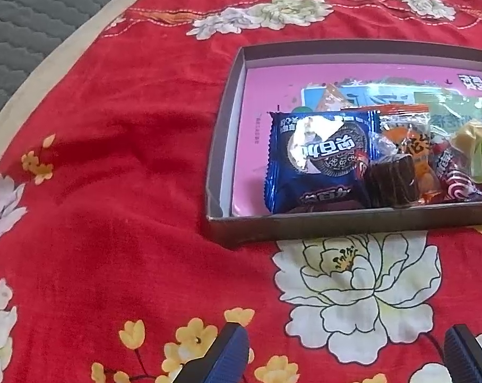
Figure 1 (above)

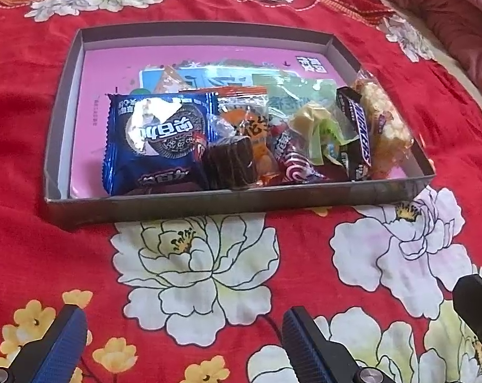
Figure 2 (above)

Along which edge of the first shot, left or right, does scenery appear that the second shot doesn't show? Left
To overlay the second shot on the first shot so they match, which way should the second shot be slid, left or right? Right
